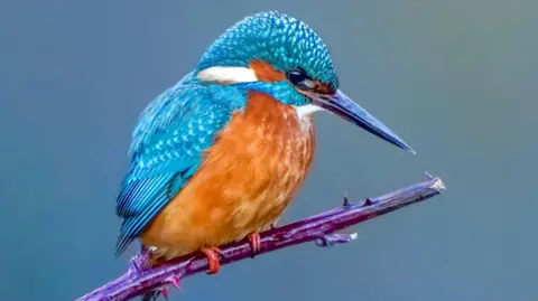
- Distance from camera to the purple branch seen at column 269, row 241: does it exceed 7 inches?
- Yes
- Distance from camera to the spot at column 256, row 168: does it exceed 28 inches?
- No
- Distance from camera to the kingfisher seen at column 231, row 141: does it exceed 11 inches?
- Yes
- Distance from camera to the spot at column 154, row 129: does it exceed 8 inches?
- Yes
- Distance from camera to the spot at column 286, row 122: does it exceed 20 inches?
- No
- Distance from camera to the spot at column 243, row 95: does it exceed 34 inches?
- No
